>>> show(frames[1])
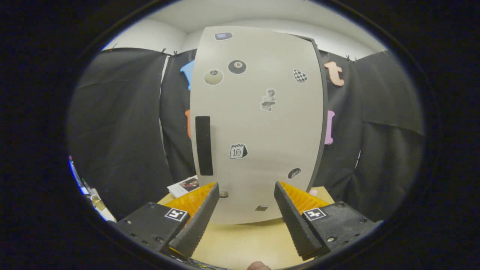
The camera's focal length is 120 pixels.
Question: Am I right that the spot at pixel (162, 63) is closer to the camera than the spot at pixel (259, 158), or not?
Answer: no

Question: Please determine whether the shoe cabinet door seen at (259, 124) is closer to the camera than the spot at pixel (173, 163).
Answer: yes

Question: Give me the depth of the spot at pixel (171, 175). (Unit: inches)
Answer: ~37.3 in

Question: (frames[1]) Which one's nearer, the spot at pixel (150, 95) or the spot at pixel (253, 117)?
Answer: the spot at pixel (253, 117)

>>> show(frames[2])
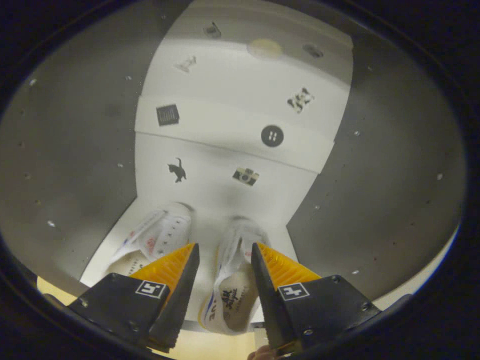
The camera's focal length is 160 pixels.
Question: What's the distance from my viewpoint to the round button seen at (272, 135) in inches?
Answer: ~9.8 in

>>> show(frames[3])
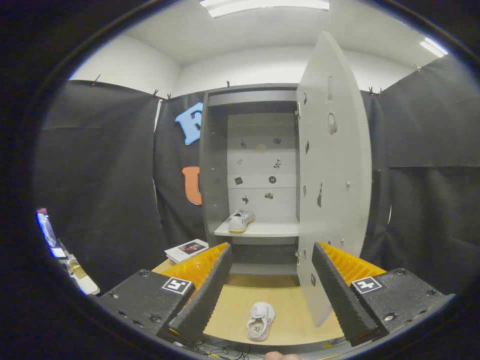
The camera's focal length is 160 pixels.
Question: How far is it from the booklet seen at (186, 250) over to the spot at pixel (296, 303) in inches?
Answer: ~24.3 in

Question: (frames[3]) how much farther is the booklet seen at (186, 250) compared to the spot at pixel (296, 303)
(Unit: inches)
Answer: ~14.1 in

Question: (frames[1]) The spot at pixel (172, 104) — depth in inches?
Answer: ~31.3 in

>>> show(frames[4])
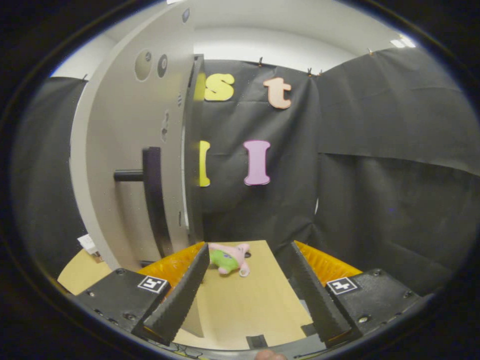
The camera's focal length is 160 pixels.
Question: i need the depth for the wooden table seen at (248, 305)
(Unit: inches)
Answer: ~15.7 in

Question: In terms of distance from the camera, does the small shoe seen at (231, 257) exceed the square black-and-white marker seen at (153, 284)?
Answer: yes

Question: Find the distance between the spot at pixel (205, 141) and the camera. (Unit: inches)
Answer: ~34.2 in

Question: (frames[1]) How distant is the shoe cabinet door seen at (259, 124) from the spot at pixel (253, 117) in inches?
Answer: ~0.7 in

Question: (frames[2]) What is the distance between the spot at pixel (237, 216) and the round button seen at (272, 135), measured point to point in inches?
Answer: ~7.6 in

